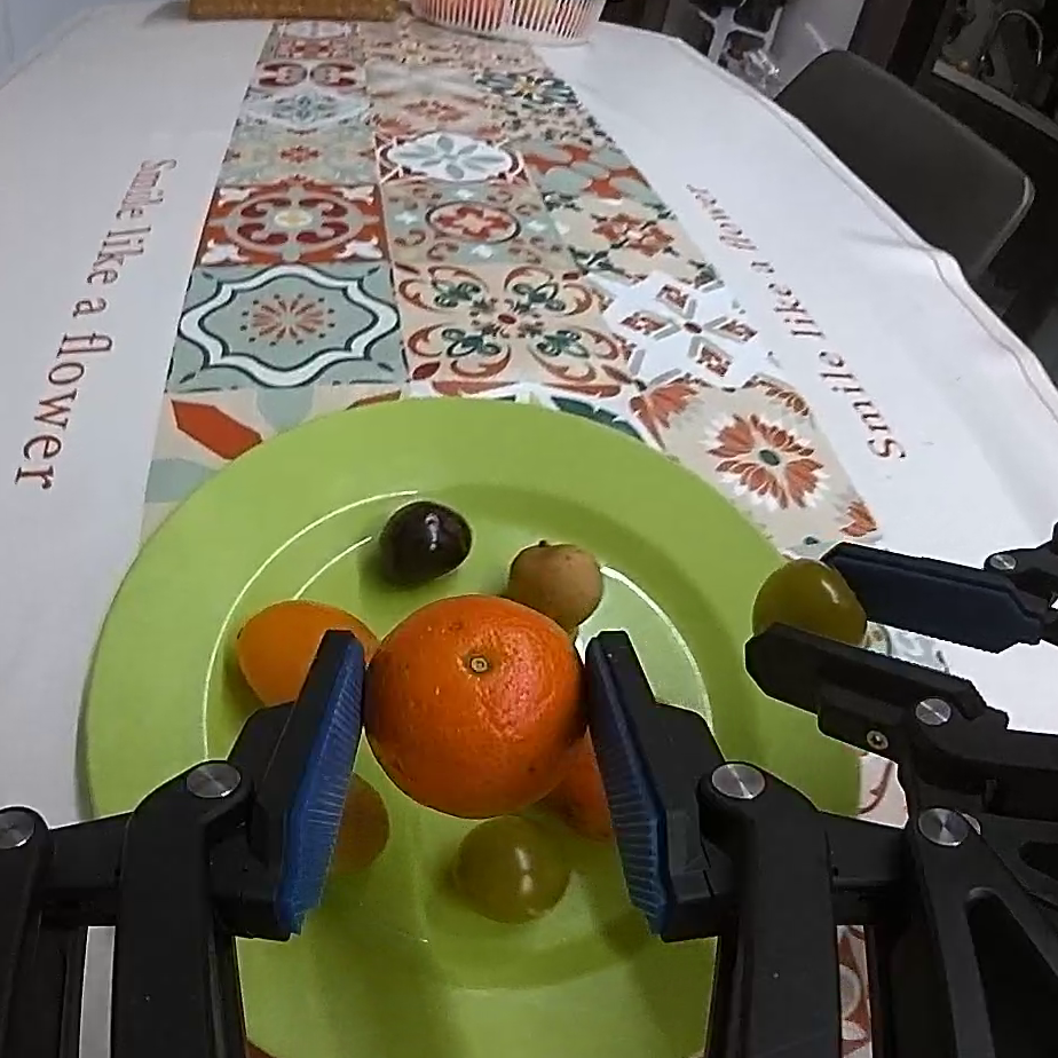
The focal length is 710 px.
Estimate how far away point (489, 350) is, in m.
0.303
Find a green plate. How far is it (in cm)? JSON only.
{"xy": [402, 996], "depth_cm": 12.9}
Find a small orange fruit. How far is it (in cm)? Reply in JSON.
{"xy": [472, 718], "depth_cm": 10.3}
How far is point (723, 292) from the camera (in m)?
0.378
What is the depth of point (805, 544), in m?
0.258
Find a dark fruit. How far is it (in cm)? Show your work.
Pixel: (427, 537)
Edges: (378, 543), (471, 543)
Size in the image = 471 − 378 = 93 px
Physical size ≈ 2.7 cm
Depth = focal length × physical size ÷ size in the image = 710 × 2.7 ÷ 93 = 20.6 cm
